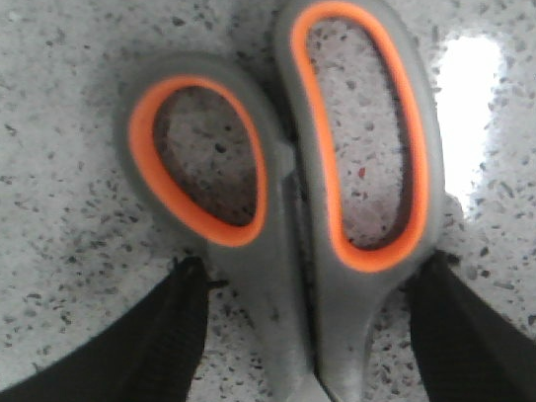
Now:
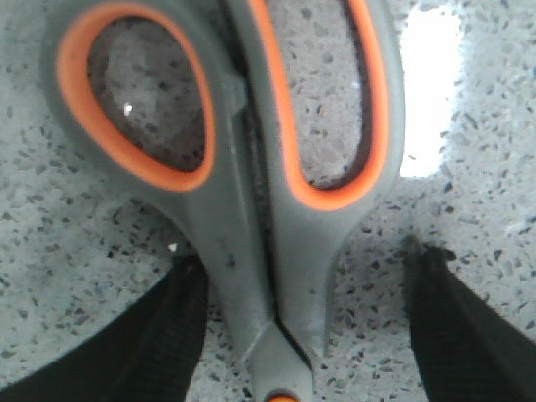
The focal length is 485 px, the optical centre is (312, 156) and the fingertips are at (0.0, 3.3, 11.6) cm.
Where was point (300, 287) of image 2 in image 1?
[339, 344]
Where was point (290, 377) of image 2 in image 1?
out of view
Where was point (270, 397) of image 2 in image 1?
out of view
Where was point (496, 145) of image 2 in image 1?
[531, 213]
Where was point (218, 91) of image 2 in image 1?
[270, 157]
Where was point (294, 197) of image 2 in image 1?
[336, 258]
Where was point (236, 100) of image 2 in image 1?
[286, 165]
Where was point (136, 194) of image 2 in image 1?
[190, 245]
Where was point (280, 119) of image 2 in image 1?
[326, 184]
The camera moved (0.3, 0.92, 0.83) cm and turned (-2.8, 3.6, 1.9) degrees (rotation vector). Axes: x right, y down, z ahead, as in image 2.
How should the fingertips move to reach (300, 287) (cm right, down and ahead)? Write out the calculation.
In image 1: (339, 344)
Lens distortion: small
Corrected for the turn = (339, 344) rotated by (2.8, -3.6, -1.9) degrees = (314, 316)
Disparity in y = 316 − 287 = 29 px
Pixels from centre = 316 − 156 = 160 px
Depth = (focal length × move down − pixels from centre × move ahead) ÷ disparity = (485 × 0.92 − 160 × 0.83) ÷ 29 = (446.2 − 132.8) ÷ 29 = 313.4 ÷ 29 = 10.8 cm
Right of the camera = (x − centre x) × depth ÷ focal length = (300 − 312) × 10.8 ÷ 485 = -0.3 cm
Down from the camera = (y − centre y) × depth ÷ focal length = (287 − 156) × 10.8 ÷ 485 = 2.9 cm
From the fingertips = (right, down, depth) − fingertips = (-0.3, 2.9, 10.8) − (0.0, 3.3, 11.6) = (-0.3, -0.4, -0.8) cm
Would closing now pinch that exact spot? yes
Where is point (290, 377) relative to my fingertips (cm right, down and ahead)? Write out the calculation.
In image 1: out of view, so can't triangulate
Depth by eye ≈ 12.1 cm
Right of the camera = (x − centre x) × depth ÷ focal length = (290 − 312) × 12.1 ÷ 485 = -0.5 cm
Down from the camera = (y − centre y) × depth ÷ focal length = (377 − 156) × 12.1 ÷ 485 = 5.5 cm
From the fingertips = (right, down, depth) − fingertips = (-0.5, 5.5, 12.1) − (0.0, 3.3, 11.6) = (-0.5, 2.2, 0.5) cm
Would closing now pinch that exact spot? no
